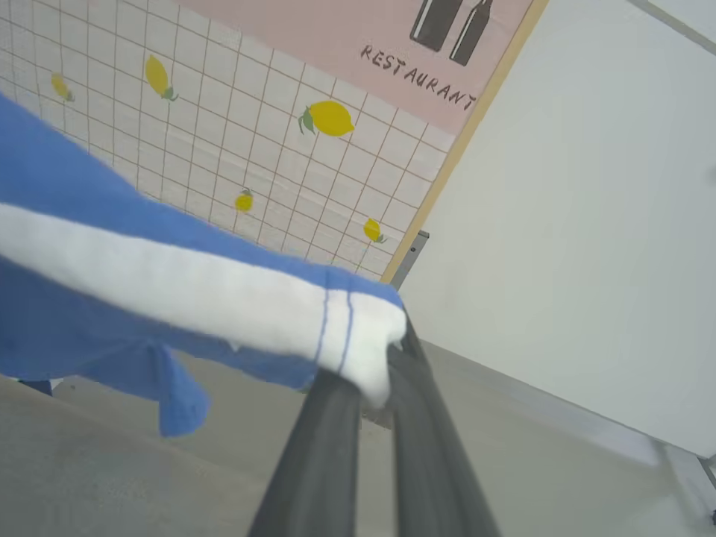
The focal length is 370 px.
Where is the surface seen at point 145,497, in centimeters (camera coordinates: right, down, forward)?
(-17.1, 18.6, 29.5)

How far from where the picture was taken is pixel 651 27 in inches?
21.56

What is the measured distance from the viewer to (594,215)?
0.717 m

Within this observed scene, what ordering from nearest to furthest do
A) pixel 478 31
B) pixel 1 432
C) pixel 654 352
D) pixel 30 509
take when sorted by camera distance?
pixel 30 509 < pixel 1 432 < pixel 478 31 < pixel 654 352

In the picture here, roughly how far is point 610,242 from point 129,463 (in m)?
0.858

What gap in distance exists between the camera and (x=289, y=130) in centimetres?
57.8

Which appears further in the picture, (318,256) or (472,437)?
(472,437)

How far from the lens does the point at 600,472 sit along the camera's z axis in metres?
0.950

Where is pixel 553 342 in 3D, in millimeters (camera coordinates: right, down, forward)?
(481, 183, 900)

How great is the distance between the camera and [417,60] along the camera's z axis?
1.640 ft

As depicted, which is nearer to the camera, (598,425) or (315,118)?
(315,118)

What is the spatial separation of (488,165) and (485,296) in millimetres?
310

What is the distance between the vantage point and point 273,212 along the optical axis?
0.659 m

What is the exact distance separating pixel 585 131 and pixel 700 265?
0.391m

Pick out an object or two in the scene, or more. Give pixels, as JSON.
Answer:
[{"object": "white trim band", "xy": [183, 287]}]

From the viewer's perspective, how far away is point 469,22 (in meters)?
0.469

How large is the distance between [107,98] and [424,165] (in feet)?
1.737

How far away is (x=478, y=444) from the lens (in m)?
0.883
